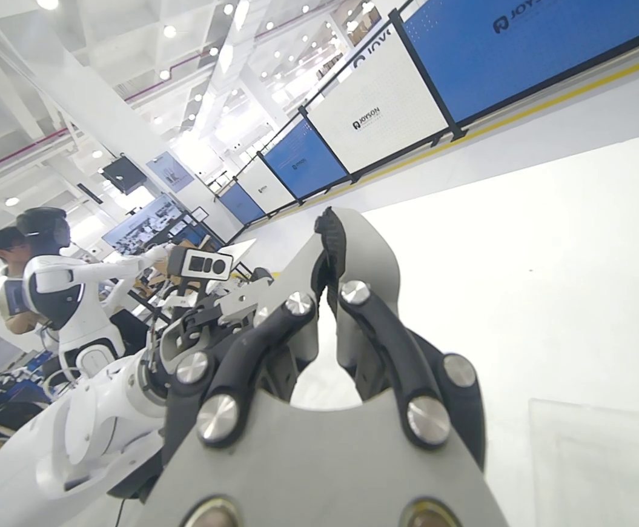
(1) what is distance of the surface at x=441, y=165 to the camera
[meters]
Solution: Approx. 1.937 meters.
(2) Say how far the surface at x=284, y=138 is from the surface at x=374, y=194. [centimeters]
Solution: Approx. 154.4 centimeters.
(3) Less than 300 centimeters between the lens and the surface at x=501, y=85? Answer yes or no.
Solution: Yes.
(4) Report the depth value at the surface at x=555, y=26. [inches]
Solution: Approx. 54.1 inches.
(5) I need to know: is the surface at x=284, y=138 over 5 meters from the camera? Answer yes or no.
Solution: No.
